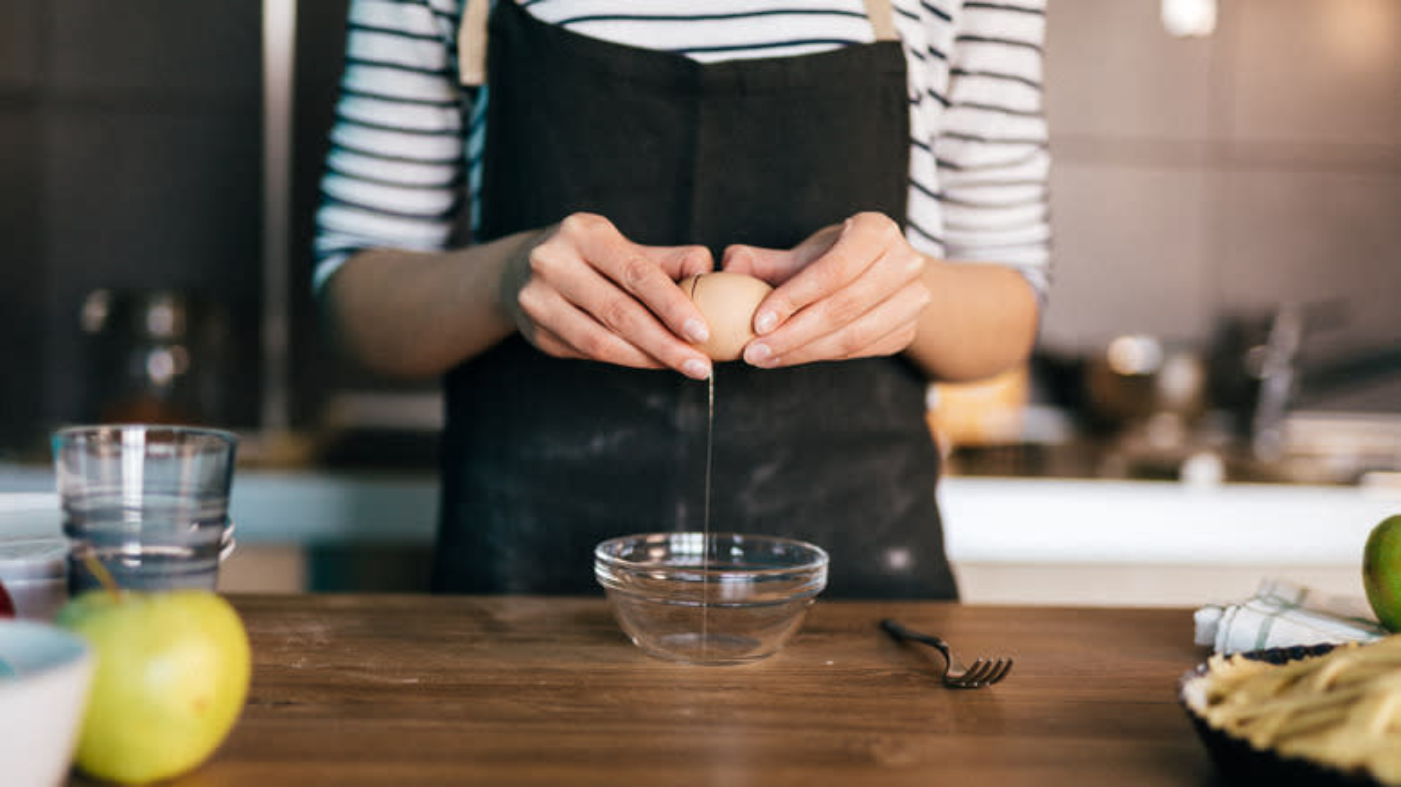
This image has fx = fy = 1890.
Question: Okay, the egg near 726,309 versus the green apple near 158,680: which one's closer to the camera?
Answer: That would be the green apple.

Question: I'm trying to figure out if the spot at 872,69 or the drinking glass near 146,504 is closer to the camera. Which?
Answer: the drinking glass near 146,504

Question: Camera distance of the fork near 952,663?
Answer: The fork near 952,663 sits about 957 millimeters away.

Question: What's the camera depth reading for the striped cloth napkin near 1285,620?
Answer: About 982 millimeters from the camera.

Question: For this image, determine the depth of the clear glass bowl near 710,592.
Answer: About 947 millimeters.

